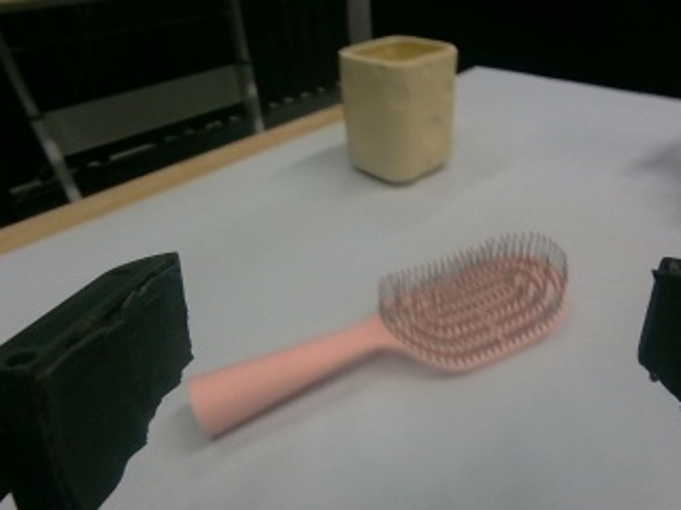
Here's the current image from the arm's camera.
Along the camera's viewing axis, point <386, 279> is 31.8 cm out.
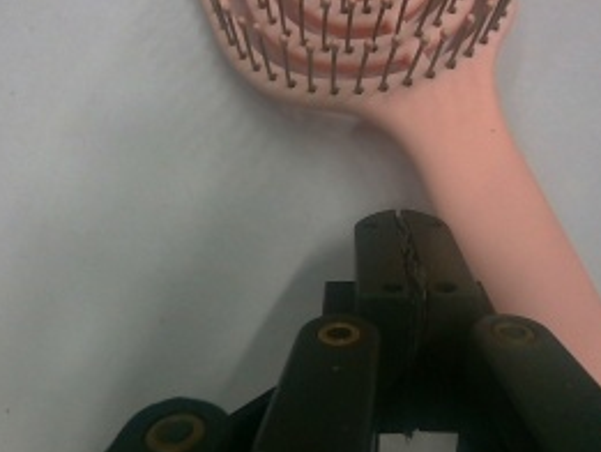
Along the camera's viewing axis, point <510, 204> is 9.3 cm out.
